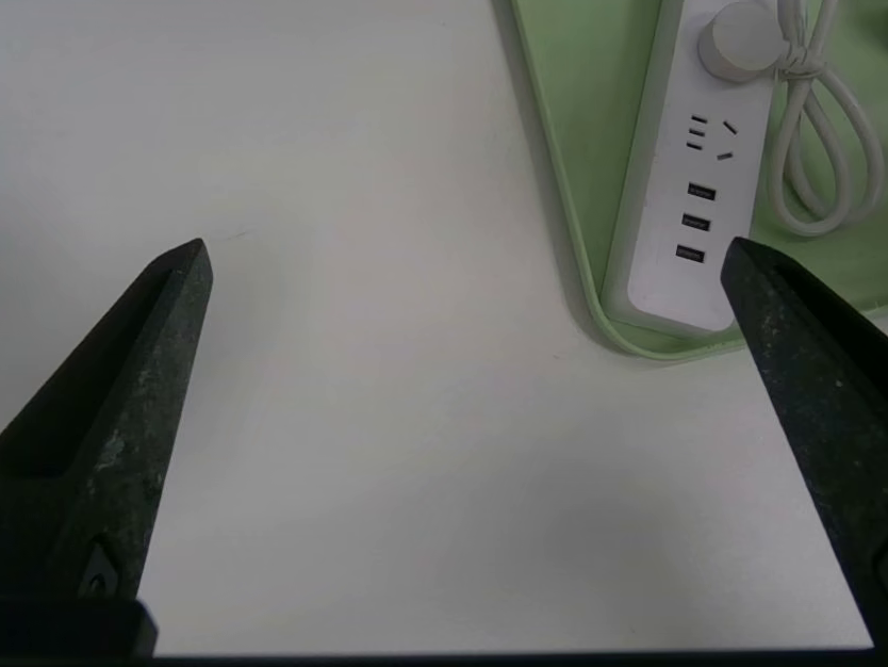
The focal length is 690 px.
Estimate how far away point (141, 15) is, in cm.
32.2
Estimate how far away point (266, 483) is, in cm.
29.2
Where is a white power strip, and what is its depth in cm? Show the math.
Position in the image: (692, 185)
Edge pixels: (643, 99), (768, 124)
Size in the image = sqrt((768 - 643)^2 + (124 - 99)^2) = 127 px
Physical size ≈ 5.5 cm
Distance from the camera = focal length * physical size / size in the image = 690 * 5.5 / 127 = 29.9 cm
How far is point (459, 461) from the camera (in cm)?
30.0
